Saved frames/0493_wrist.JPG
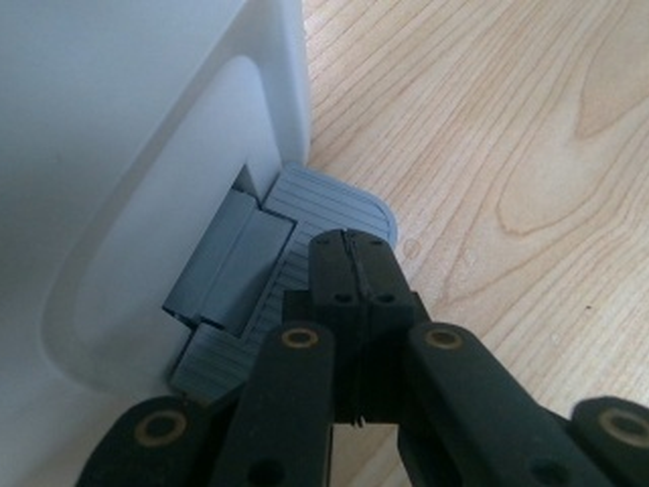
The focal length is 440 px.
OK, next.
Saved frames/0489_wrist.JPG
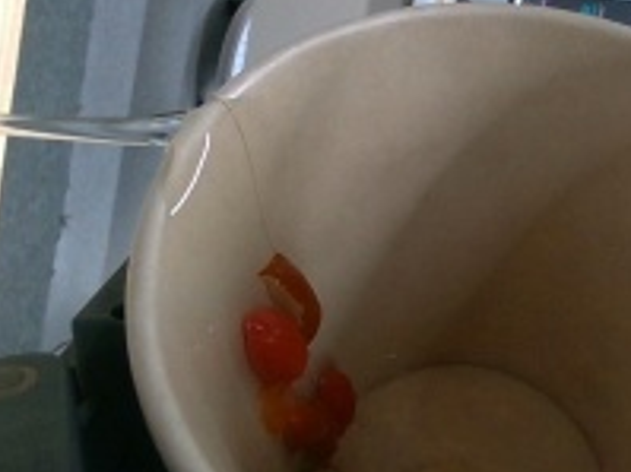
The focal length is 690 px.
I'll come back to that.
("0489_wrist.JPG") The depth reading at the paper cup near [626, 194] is 10.3 cm.
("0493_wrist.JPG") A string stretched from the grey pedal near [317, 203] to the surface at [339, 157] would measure 3.9 cm.
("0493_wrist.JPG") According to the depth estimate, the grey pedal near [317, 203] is 10.9 cm from the camera.
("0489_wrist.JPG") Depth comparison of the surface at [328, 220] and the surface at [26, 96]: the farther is the surface at [26, 96].
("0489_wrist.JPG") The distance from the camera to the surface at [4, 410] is 6.8 cm.
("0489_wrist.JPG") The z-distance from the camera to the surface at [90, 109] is 159.7 cm.
